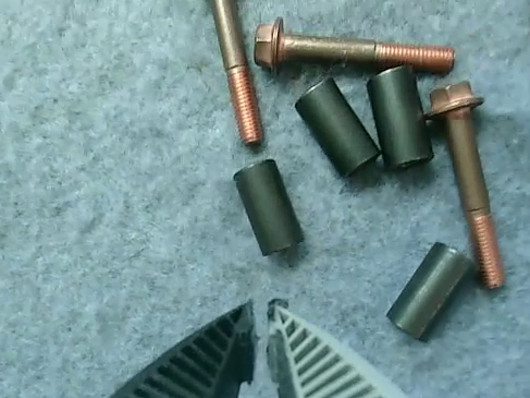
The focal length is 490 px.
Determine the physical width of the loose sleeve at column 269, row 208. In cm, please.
1.8 cm wide.
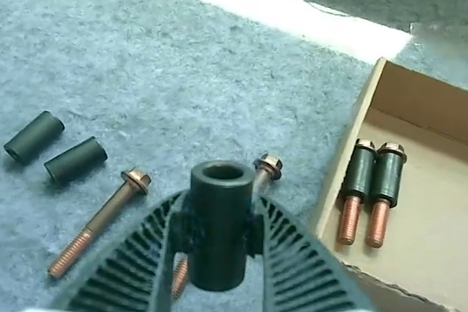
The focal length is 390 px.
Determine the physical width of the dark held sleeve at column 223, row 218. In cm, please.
1.7 cm wide.
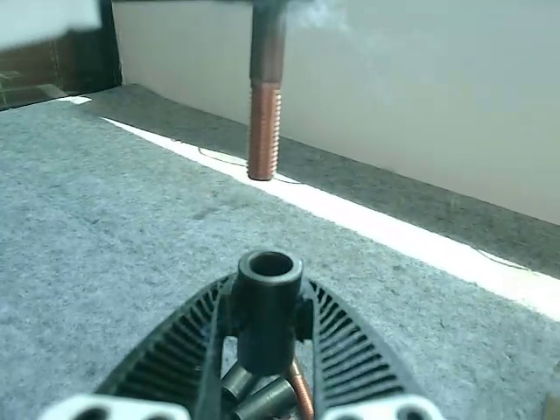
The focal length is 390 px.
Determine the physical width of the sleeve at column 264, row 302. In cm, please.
1.9 cm wide.
